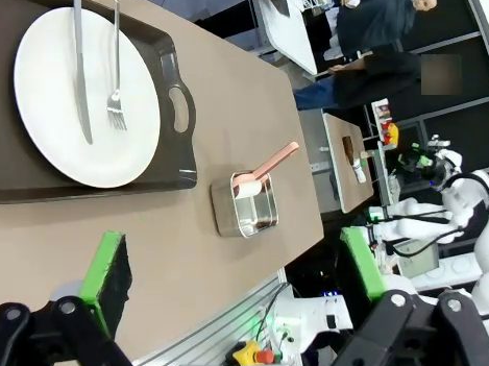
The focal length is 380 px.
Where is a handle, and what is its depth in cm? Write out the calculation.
Pixel: (293, 146)
Edge pixels: (254, 177), (296, 143)
Size in the image = sqrt((296 - 254)^2 + (177 - 143)^2) = 54 px
Actual size: about 10.7 cm
Distance from the camera = focal length * actual size / size in the image = 380 * 10.7 / 54 = 75.3 cm
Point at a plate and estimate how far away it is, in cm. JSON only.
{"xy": [117, 156], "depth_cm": 50.5}
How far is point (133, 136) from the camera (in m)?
0.543
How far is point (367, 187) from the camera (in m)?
2.875
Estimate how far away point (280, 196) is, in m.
0.999
